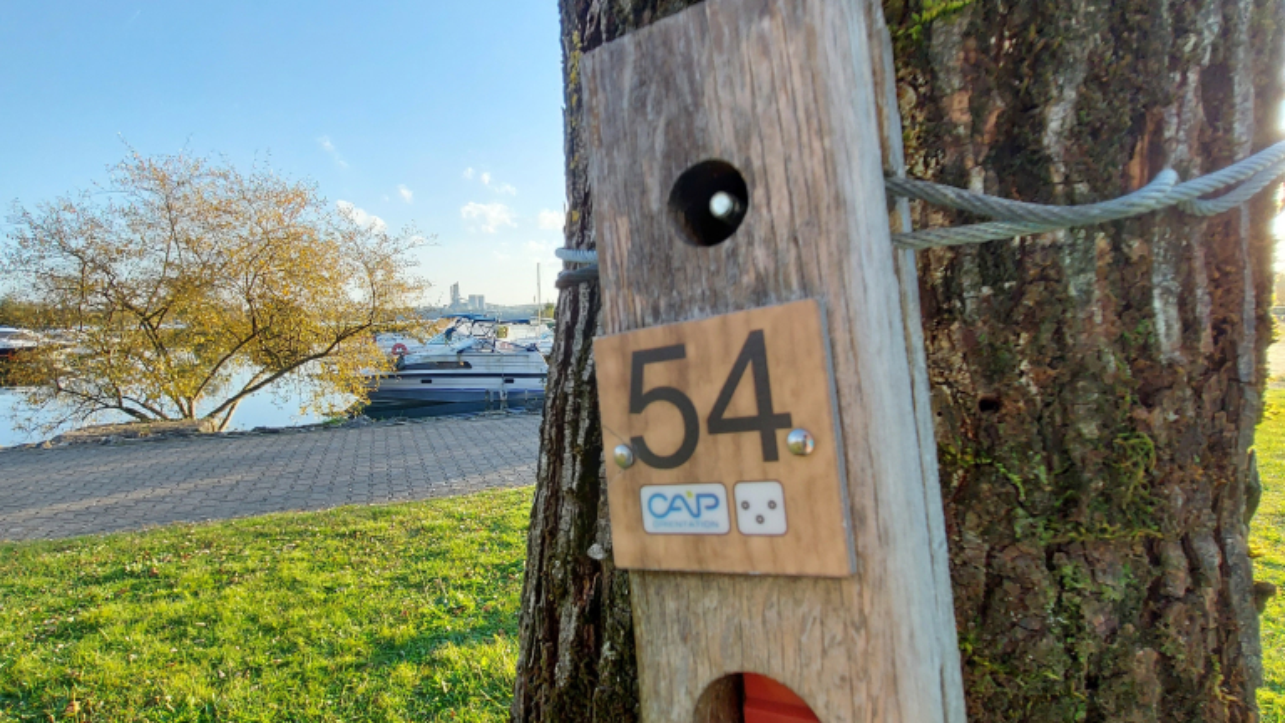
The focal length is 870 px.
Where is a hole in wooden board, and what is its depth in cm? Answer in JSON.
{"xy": [710, 203], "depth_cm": 36.1}
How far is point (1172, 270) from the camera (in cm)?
40.4
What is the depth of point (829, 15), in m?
0.314
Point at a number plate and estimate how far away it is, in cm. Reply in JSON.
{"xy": [725, 446], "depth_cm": 33.1}
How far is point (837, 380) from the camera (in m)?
0.315
